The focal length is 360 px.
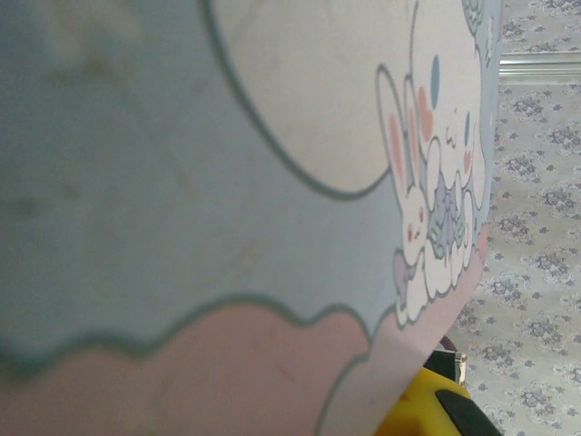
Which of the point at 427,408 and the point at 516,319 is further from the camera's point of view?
the point at 516,319

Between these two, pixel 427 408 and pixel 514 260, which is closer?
pixel 427 408

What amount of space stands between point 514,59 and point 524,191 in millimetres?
251

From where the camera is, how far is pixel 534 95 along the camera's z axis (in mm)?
671

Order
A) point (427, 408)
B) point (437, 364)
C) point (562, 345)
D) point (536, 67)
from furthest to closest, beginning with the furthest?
point (536, 67) → point (562, 345) → point (437, 364) → point (427, 408)

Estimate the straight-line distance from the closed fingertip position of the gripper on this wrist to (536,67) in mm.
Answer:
789

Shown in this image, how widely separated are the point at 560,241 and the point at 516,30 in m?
0.375

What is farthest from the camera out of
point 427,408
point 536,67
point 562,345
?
point 536,67

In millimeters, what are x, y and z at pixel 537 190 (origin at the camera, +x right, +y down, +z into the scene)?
(443, -52, 643)

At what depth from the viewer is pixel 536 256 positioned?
0.626 metres

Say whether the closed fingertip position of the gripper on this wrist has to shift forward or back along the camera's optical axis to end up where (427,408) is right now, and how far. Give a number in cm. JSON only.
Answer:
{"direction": "back", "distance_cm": 3.6}

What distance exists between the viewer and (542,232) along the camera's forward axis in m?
0.629

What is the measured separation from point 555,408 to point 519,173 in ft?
1.320

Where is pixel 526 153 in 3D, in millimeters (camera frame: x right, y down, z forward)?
(433, -121, 660)

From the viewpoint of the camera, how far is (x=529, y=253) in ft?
2.067

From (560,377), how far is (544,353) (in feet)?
0.132

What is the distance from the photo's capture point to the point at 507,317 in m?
0.624

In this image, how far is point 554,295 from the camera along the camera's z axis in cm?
60.6

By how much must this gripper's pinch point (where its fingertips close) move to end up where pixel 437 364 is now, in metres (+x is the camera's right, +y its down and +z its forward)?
(0.077, 0.046, 0.103)

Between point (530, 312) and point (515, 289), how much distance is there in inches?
1.72

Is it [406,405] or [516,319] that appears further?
[516,319]

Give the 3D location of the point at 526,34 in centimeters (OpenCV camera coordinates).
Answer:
(40.2, -32.1, 61.3)

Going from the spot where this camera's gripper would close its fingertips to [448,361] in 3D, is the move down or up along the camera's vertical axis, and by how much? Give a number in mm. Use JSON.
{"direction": "down", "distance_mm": 45}

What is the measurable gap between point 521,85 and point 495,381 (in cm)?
55.1

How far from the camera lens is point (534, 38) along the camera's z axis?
2.038ft

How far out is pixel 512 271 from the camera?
63.4cm

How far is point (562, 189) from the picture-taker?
2.066ft
